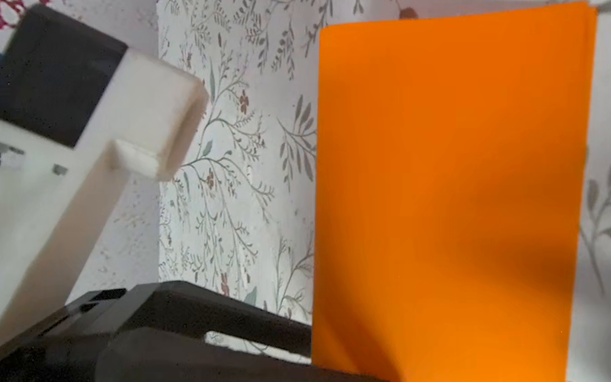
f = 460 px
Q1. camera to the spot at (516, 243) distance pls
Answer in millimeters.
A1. 109 millimeters

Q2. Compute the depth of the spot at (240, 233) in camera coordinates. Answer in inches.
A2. 12 inches

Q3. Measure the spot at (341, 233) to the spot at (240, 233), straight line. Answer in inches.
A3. 7 inches

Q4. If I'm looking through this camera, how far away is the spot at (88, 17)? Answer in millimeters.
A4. 564 millimeters

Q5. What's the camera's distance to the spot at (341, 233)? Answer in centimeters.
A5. 15 centimeters

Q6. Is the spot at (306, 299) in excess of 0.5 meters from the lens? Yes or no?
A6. no

